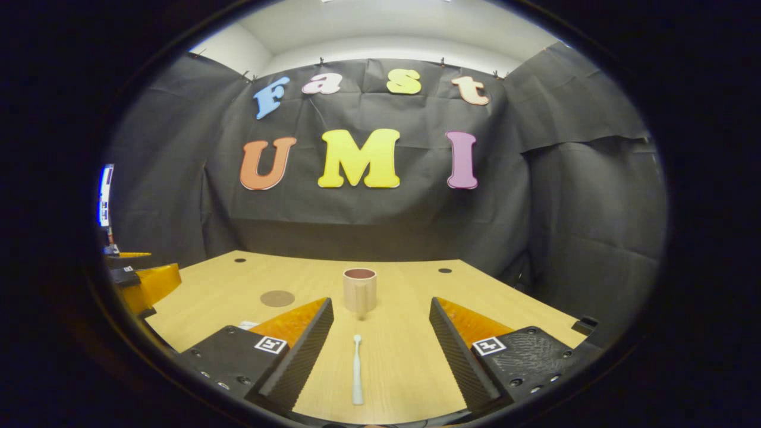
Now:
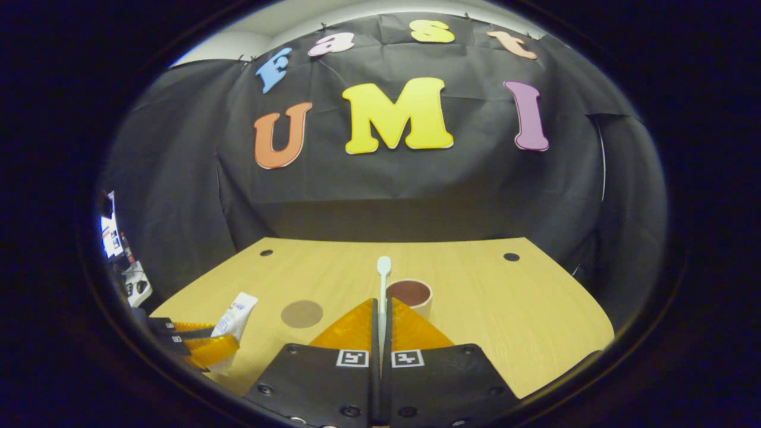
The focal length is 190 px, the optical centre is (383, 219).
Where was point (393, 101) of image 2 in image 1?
[359, 147]
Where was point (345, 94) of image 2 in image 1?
[324, 136]
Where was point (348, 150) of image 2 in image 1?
[320, 183]
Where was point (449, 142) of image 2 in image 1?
[396, 183]
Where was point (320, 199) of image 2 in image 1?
[291, 220]
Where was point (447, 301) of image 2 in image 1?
[391, 297]
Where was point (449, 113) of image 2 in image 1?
[400, 159]
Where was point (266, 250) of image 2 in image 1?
[240, 258]
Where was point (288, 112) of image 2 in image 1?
[275, 142]
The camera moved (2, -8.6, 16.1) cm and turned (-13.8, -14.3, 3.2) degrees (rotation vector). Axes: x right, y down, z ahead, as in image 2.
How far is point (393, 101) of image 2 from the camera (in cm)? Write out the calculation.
Same point in image 1: (359, 147)
Lens distortion: too large to triangulate
Depth by eye ≈ 52.1 cm
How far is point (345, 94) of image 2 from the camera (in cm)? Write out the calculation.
Same point in image 1: (324, 136)
Lens distortion: too large to triangulate
Depth by eye ≈ 53.7 cm
